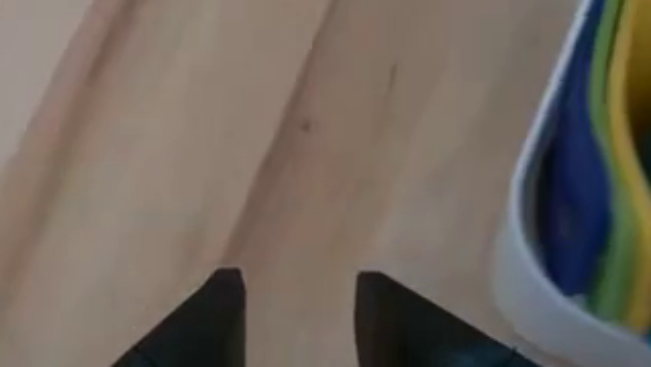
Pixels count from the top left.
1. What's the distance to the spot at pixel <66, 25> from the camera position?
10.1 inches
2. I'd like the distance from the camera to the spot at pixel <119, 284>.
8.6 inches
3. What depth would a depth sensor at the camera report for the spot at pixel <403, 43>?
9.5 inches
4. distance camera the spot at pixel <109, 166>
9.2 inches
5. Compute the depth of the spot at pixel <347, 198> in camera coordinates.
8.8 inches
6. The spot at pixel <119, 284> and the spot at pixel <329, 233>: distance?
2.9 inches
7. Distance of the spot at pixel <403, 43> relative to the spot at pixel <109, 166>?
4.5 inches
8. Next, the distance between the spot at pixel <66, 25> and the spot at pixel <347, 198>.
5.3 inches
